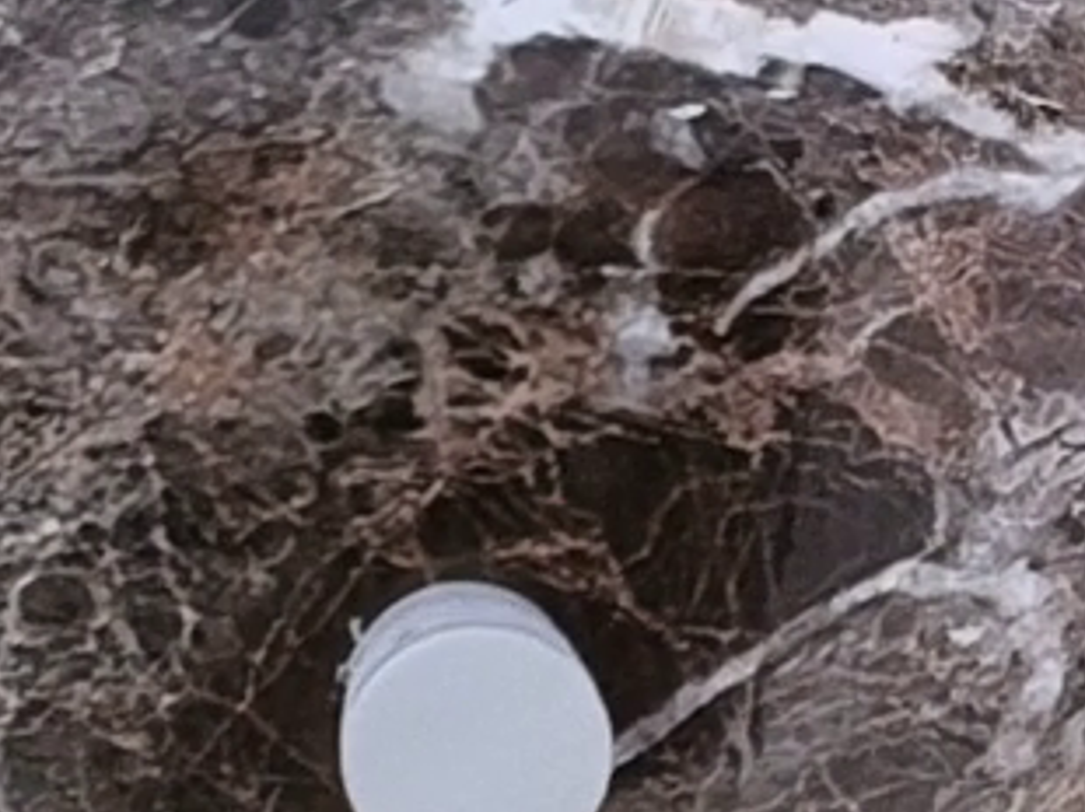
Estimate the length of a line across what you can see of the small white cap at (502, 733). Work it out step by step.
Real size ~ 2.3 cm
Edge pixels: (337, 733), (610, 733)
Size in pixels = 610 - 337 = 273 px
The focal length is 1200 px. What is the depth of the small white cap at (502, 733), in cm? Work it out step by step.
Distance = focal length * real size / size in pixels = 1200 * 2.3 / 273 = 10.1 cm
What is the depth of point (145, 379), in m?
0.118
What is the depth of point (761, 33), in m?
0.122
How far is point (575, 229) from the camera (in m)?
0.120
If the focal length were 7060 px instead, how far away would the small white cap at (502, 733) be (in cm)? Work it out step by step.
Distance = focal length * real size / size in pixels = 7060 * 2.3 / 273 = 59.5 cm
